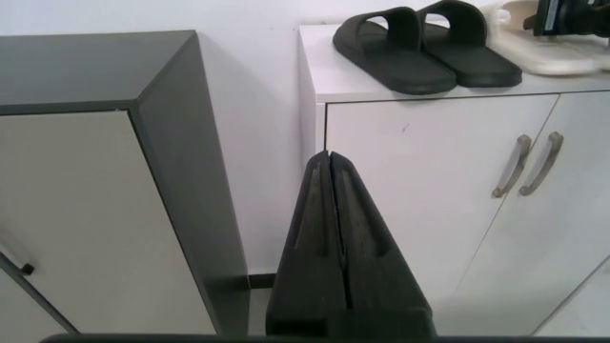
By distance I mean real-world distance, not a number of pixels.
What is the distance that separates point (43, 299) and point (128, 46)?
460 millimetres

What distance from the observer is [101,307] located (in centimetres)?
57.5

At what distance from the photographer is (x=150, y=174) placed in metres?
0.379

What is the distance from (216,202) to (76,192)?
283mm

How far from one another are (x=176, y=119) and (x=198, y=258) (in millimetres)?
233

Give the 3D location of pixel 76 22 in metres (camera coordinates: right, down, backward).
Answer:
(-0.382, -0.258, -0.518)

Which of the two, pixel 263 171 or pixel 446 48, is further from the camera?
pixel 263 171

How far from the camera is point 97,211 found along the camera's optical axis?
16.12 inches

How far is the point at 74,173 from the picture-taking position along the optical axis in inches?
14.51

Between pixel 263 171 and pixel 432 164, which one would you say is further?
pixel 263 171

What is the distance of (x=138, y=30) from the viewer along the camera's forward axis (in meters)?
0.524

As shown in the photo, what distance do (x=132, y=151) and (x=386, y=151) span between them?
302 mm

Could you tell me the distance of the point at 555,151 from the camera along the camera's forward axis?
40.4 centimetres

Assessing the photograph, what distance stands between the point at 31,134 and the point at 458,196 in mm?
538

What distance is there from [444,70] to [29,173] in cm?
49.9

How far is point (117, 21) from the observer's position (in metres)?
0.519

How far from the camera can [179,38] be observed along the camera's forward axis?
0.493 meters

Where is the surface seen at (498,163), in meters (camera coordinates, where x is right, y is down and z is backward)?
(0.262, -0.017, -0.415)

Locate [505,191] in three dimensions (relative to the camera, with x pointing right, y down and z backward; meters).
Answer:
(0.296, 0.022, -0.452)

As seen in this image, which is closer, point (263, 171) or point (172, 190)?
point (172, 190)

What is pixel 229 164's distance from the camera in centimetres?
73.2
